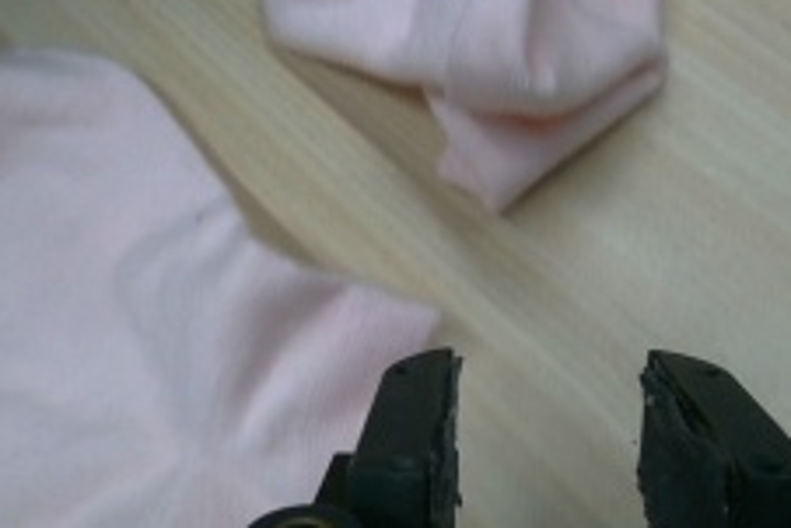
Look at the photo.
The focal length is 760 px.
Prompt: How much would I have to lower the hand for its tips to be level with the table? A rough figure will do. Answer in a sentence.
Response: I'd estimate 31 millimetres.

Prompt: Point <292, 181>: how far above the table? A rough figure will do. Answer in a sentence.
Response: It's 0 millimetres up.

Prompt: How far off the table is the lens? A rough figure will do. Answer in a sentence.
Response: The camera is at 140 millimetres.

